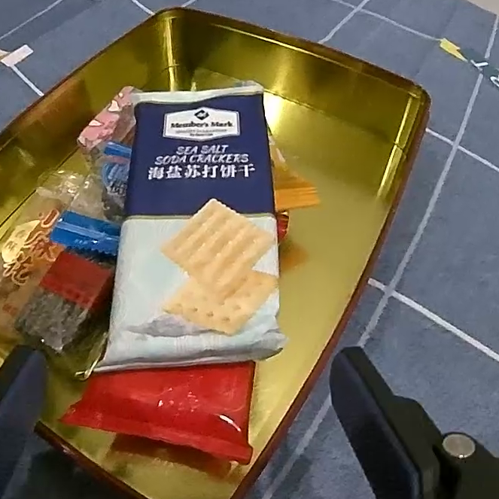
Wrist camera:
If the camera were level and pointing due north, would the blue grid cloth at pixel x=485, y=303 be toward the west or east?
east
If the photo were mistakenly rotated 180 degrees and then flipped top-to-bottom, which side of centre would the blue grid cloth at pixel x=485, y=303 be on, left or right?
left
